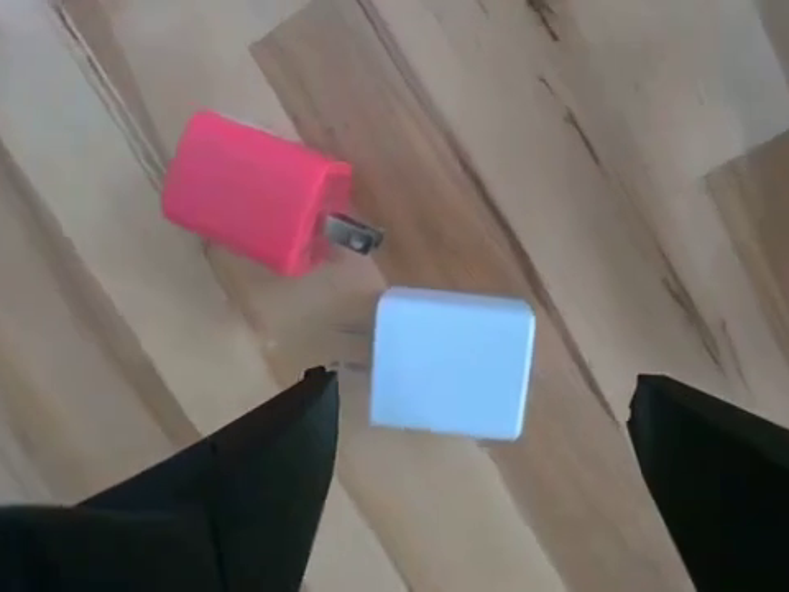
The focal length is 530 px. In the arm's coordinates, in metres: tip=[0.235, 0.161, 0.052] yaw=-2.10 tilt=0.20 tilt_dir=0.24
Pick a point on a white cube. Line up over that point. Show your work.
White cube: pixel (452, 362)
Spot straight below the gripper: (498, 339)
Gap right in the picture: about -0.012 m
Gap up in the picture: about -0.007 m
Picture right, in the arm's axes = (cos(yaw), sin(yaw)) = (cos(-2.10), sin(-2.10)) = (-0.505, -0.863)
Picture up, in the arm's axes = (-sin(yaw), cos(yaw)) = (0.863, -0.505)
Move = gap right * picture right + gap up * picture up = -0.012 * (-0.505, -0.863) + (-0.007) * (0.863, -0.505) = (0.000, 0.014) m
New position = tip + move = (0.235, 0.161) + (0.000, 0.014) = (0.235, 0.175) m
Length of the move = sqrt(0.000^2 + 0.014^2) = 0.014 m
Lined up to begin with (within 0.02 m)? 0.014 < 0.02, so yes
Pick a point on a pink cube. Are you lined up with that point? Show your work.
Pink cube: pixel (255, 194)
Spot straight below the gripper: (498, 339)
Gap right in the picture: about -0.063 m
Gap up in the picture: about 0.038 m
Picture right, in the arm's axes = (cos(yaw), sin(yaw)) = (cos(-2.10), sin(-2.10)) = (-0.505, -0.863)
Picture up, in the arm's axes = (-sin(yaw), cos(yaw)) = (0.863, -0.505)
Move = gap right * picture right + gap up * picture up = -0.063 * (-0.505, -0.863) + 0.038 * (0.863, -0.505) = (0.065, 0.035) m
New position = tip + move = (0.235, 0.161) + (0.065, 0.035) = (0.300, 0.196) m
Length of the move = sqrt(0.065^2 + 0.035^2) = 0.074 m
Lined up (within 0.02 m)? 0.074 >= 0.02, so no
